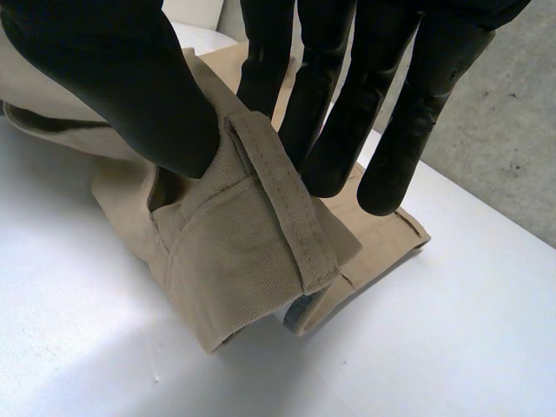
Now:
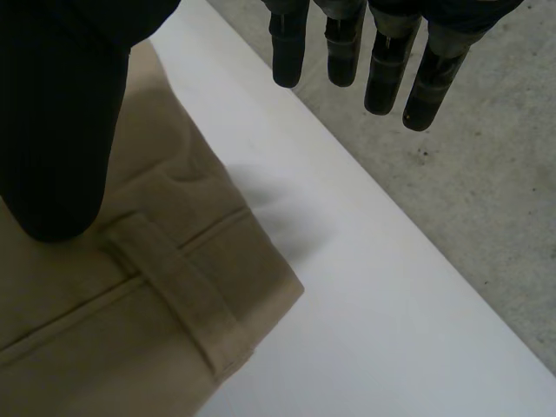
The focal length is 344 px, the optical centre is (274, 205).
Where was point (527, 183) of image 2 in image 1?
out of view
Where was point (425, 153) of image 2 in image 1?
[517, 167]
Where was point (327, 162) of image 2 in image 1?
[435, 191]
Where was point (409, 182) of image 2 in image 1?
[508, 193]
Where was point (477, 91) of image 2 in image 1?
[554, 110]
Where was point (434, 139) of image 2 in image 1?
[523, 154]
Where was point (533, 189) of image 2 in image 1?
out of view
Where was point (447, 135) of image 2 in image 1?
[535, 150]
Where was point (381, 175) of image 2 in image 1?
[481, 192]
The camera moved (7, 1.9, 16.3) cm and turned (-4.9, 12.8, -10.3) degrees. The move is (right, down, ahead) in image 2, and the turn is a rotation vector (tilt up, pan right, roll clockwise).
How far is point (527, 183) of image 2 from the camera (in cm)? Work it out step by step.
In image 1: out of view, so can't triangulate
Depth ≈ 42.3 cm
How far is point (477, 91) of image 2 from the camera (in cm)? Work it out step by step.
In image 1: (554, 110)
Lens distortion: small
With the camera's turn undone = (554, 110) rotated by (4.9, -12.8, 10.3) degrees = (461, 133)
Disparity in y = 133 - 91 = 42 px
Pixels from centre = 133 - 205 = -72 px
Depth = (focal length × move down - pixels from centre × move ahead) / disparity = (344 × 1.9 - (-72) × 16.3) / 42 = (653.6 - (-1173.6)) / 42 = 1827.2 / 42 = 43.5 cm
